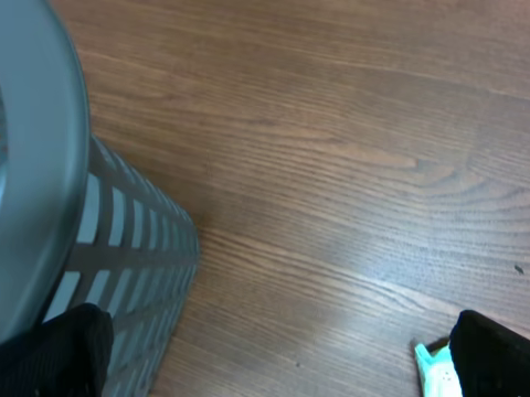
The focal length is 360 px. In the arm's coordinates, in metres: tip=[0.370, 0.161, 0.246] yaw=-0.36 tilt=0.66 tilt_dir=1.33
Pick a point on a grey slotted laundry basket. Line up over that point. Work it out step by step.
Grey slotted laundry basket: pixel (57, 233)
Where the gripper would land: (300, 287)
Error right in the image: about -0.049 m
Error up in the image: about 0.022 m
Image right, in the arm's axes = (cos(yaw), sin(yaw)) = (cos(-0.36), sin(-0.36)) = (0.936, -0.352)
Image up, in the arm's axes = (-sin(yaw), cos(yaw)) = (0.352, 0.936)
Move = error right * image right + error up * image up = -0.049 * (0.936, -0.352) + 0.022 * (0.352, 0.936) = (-0.038, 0.038) m
New position = tip + move = (0.370, 0.161) + (-0.038, 0.038) = (0.332, 0.199) m
Length of the move = sqrt((-0.038)^2 + 0.038^2) = 0.054 m
Already lined up (within 0.02 m)? 0.054 >= 0.02, so no
